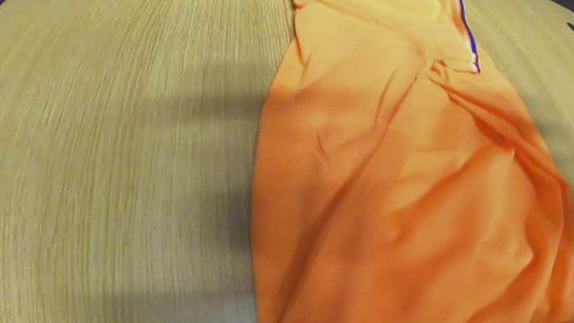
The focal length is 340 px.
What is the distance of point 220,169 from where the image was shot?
18.5 cm

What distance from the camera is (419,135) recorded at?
20.7 centimetres

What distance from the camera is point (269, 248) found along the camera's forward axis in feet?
0.533

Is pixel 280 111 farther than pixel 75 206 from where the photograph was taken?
Yes

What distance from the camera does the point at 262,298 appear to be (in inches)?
5.91

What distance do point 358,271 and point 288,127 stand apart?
102 millimetres

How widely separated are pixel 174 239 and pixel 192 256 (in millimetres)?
14

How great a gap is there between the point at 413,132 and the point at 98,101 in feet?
0.699

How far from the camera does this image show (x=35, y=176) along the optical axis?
0.174 metres

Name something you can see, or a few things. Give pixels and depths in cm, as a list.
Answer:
- pale wood-grain table [50,193]: 16.9 cm
- orange polo shirt [399,225]: 17.4 cm

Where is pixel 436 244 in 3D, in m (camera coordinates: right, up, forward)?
(0.085, -0.051, 0.172)

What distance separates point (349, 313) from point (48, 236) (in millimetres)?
176

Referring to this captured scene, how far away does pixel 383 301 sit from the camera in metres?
0.156

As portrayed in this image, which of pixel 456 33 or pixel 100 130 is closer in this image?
pixel 100 130

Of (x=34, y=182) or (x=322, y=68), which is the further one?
(x=322, y=68)

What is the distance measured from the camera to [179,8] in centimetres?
26.5

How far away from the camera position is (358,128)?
20.3cm

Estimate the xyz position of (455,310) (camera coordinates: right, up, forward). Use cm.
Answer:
(9.8, -9.3, 15.6)
